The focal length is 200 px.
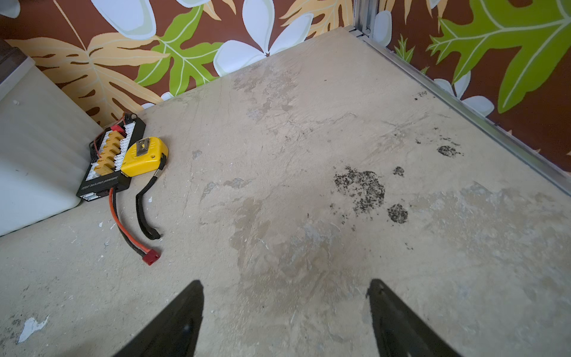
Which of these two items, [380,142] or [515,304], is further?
[380,142]

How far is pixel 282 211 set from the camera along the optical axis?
0.753 feet

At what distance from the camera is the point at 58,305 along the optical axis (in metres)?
0.224

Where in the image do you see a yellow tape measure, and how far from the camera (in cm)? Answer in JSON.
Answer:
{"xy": [143, 158], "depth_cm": 29.1}

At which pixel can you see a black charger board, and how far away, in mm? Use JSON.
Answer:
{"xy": [106, 164], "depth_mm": 305}

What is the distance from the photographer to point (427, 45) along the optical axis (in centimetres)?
34.5

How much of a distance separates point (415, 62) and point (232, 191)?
406 mm

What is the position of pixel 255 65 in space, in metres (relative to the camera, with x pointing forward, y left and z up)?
(0.411, 0.060, 0.214)

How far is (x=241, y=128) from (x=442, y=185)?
26.8cm

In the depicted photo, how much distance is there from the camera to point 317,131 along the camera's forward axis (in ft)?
0.924

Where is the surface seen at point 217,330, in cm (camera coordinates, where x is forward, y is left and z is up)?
(18.1, 6.1, -13.0)

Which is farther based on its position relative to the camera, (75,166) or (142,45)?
(142,45)

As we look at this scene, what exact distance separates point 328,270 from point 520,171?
213 mm

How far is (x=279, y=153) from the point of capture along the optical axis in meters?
0.275

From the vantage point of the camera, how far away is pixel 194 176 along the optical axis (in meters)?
0.284

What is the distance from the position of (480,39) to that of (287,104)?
270mm

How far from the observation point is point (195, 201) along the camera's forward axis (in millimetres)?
261

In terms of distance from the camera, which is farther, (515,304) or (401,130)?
(401,130)

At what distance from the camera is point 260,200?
24.3 cm
